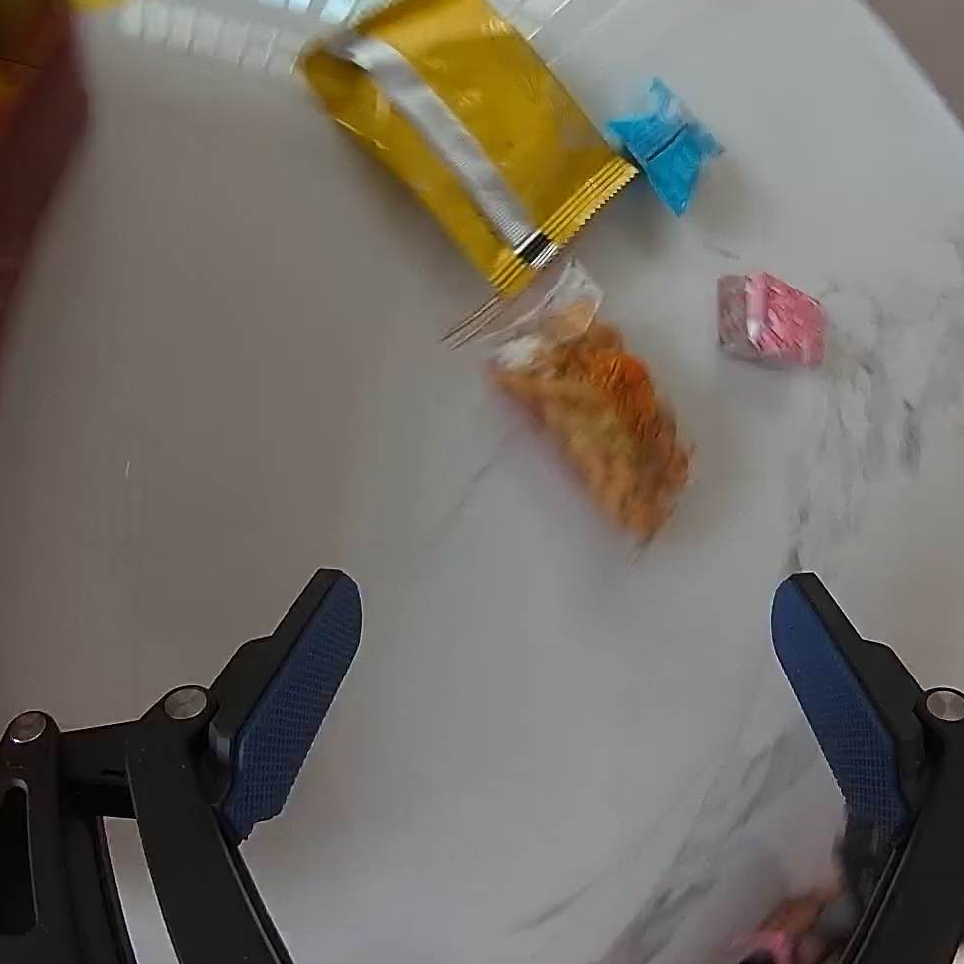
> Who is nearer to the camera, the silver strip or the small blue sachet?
the silver strip
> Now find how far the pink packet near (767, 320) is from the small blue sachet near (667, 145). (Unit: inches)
approx. 3.1 inches
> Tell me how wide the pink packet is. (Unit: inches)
approx. 1.4 inches
